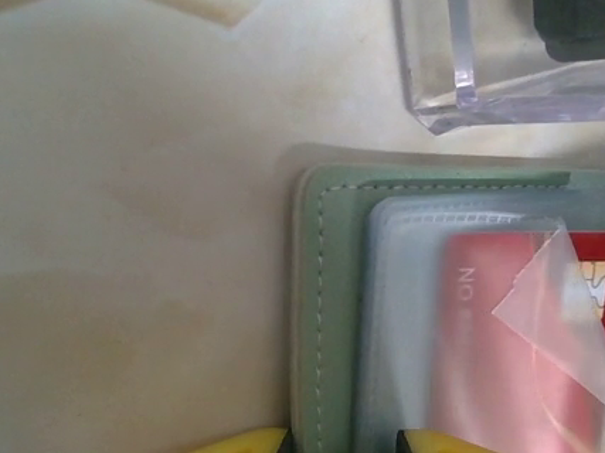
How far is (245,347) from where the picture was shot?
0.09 meters

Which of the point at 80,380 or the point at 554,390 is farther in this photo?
the point at 554,390

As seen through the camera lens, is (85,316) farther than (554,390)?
No

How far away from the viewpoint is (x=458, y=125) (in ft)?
0.31

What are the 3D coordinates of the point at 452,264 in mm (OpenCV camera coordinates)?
(24, 6, 89)

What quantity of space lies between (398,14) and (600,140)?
0.182 ft

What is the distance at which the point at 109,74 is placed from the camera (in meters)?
0.07

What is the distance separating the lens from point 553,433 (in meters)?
0.10

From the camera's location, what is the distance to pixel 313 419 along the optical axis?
8.7cm

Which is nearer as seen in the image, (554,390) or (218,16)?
(218,16)

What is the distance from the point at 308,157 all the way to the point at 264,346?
0.03m

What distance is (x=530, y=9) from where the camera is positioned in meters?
0.10

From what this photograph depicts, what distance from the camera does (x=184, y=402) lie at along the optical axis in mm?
82

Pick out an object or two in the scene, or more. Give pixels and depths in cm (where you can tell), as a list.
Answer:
- card holder (323, 331): 8.5 cm
- clear pocket (394, 331)

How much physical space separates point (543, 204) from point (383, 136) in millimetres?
37

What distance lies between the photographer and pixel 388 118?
8.7cm

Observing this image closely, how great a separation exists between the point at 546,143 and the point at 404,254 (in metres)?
0.04

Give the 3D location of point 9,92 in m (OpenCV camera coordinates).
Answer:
(-0.033, -0.015, 0.065)
